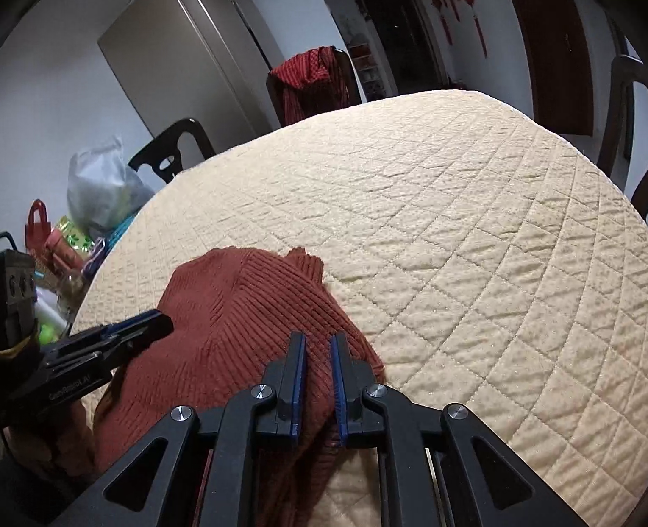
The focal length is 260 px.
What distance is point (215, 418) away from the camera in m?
0.066

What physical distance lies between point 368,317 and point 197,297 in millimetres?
125

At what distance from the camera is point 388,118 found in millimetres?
377

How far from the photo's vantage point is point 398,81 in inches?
105.86

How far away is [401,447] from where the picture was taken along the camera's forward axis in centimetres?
5.2

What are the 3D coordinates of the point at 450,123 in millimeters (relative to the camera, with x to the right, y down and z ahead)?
(177, -196, 294)

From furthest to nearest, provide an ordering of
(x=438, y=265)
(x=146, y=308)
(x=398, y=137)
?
(x=398, y=137) > (x=146, y=308) > (x=438, y=265)

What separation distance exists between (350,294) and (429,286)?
0.163 feet

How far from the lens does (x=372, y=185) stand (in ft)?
0.793

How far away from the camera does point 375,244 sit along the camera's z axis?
0.605ft

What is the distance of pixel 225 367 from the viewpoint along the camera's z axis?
0.120 metres

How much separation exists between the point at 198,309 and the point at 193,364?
50mm

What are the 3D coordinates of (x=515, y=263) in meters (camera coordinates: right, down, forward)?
(0.119, -0.001, 0.129)

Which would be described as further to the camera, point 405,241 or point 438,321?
point 405,241

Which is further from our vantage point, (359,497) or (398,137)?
(398,137)

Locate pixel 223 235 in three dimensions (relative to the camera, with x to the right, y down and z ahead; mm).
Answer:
(-117, -33, 287)

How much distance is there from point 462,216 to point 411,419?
15.7 cm

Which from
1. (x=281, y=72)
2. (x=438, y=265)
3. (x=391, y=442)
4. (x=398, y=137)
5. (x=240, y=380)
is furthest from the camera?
(x=281, y=72)

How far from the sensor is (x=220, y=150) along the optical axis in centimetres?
111.5

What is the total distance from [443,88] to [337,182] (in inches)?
136.70

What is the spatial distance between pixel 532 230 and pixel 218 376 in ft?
0.715

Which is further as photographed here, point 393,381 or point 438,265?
point 438,265

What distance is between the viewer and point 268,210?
0.934 ft
